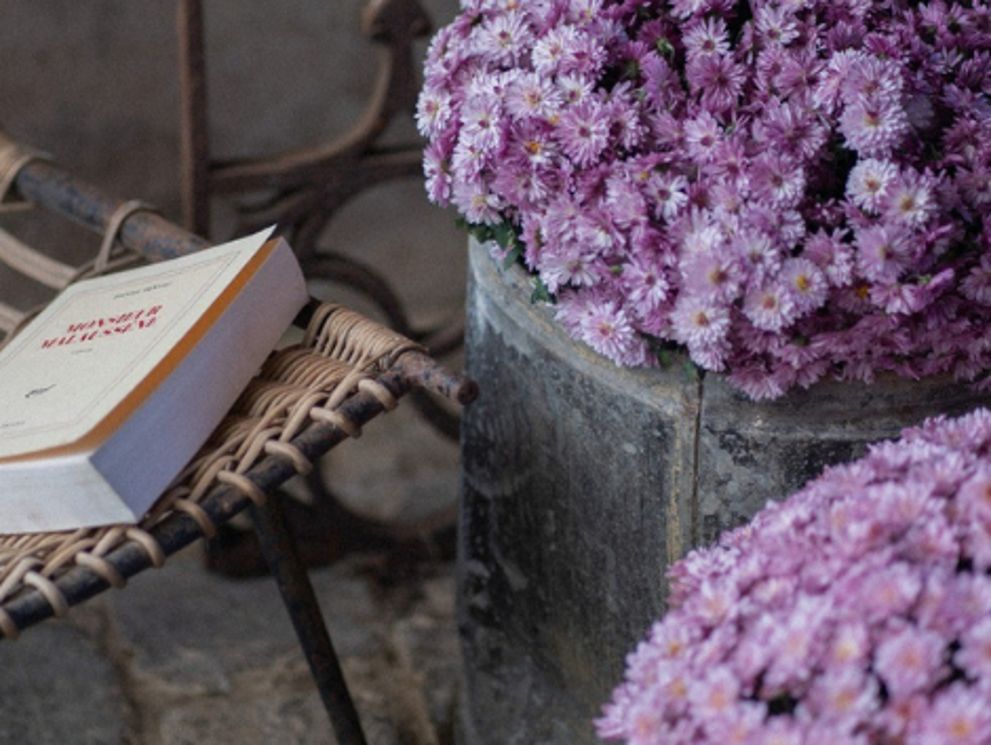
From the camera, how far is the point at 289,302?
That's 107.1 cm.

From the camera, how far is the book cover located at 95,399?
That's 97.5 cm.

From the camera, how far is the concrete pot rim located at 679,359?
That's 99.9 cm.

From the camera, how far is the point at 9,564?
That's 96.0 cm.

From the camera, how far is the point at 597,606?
That's 109.5 cm.

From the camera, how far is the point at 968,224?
That's 96.0 cm.

